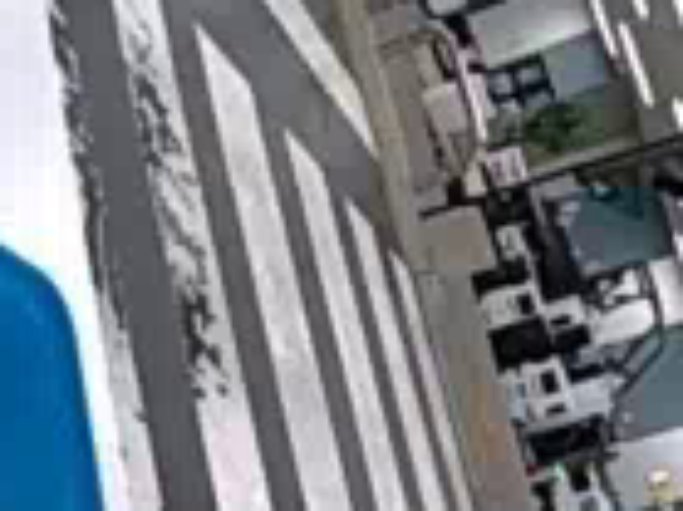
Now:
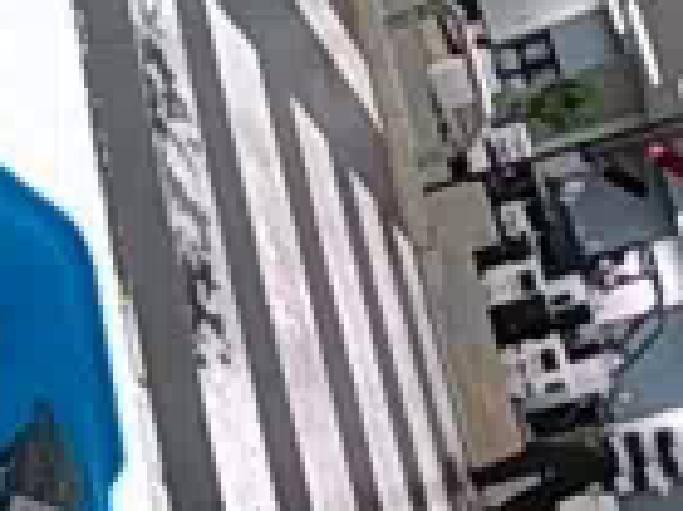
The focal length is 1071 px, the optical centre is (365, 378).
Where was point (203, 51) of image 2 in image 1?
[197, 86]
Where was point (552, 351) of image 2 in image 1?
[552, 373]
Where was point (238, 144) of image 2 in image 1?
[233, 177]
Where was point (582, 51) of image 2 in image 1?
[575, 74]
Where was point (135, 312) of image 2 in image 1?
[130, 346]
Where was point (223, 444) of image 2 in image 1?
[222, 477]
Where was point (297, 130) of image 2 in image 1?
[292, 160]
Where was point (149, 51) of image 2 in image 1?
[142, 87]
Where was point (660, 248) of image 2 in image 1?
[658, 267]
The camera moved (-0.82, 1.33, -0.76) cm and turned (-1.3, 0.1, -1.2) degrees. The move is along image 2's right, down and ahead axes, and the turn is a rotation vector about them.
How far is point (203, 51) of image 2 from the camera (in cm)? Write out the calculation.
In image 1: (197, 86)
Lens distortion: small
Without the rotation = (197, 86) rotated by (1.3, -0.1, 1.2) degrees = (200, 56)
Shift in y = 56 − 51 = 5 px, too small to triangulate
Estimated depth ≈ 377.9 cm
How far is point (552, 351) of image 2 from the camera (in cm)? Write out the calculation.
In image 1: (552, 373)
Lens distortion: small
Without the rotation = (552, 373) rotated by (1.3, -0.1, 1.2) degrees = (550, 353)
Shift in x = 550 − 552 = -2 px, too small to triangulate
Estimated depth ≈ 973.1 cm
